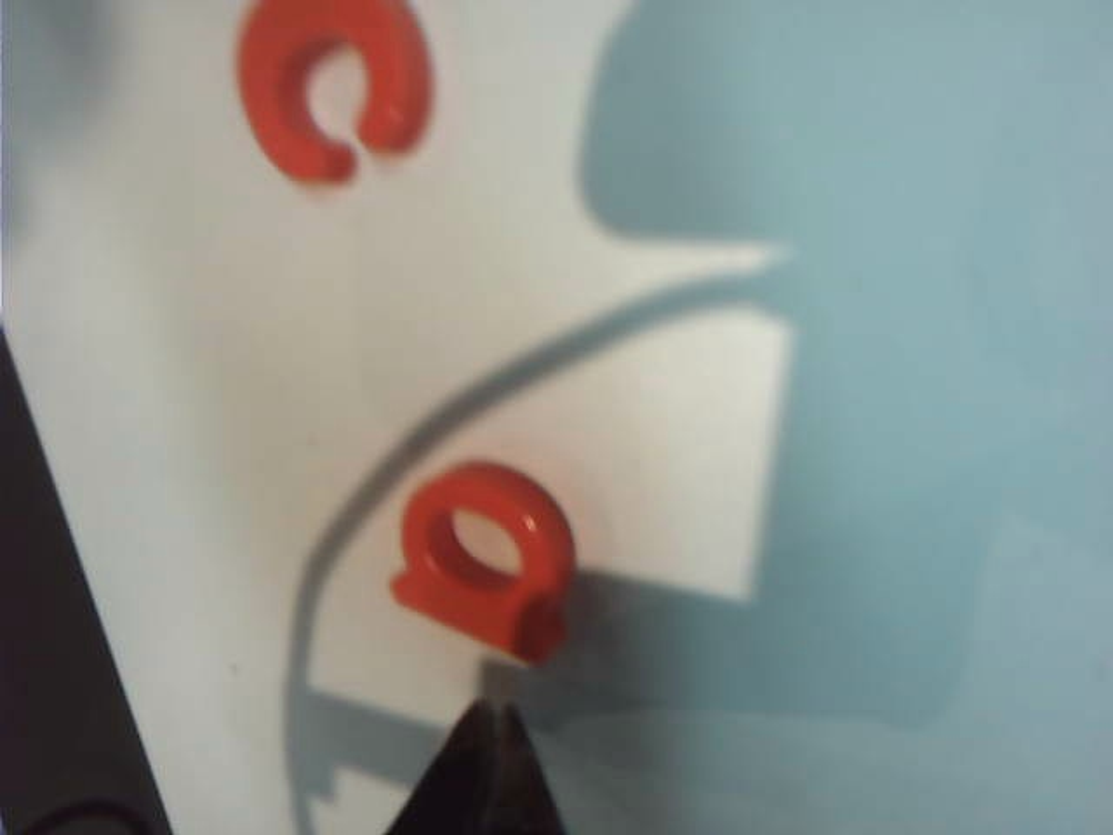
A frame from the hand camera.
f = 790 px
- object width the small orange-red rounded letter magnet at (508, 609): 2.3 centimetres
- the small orange-red rounded letter magnet at (508, 609) distance from lens: 10.0 centimetres
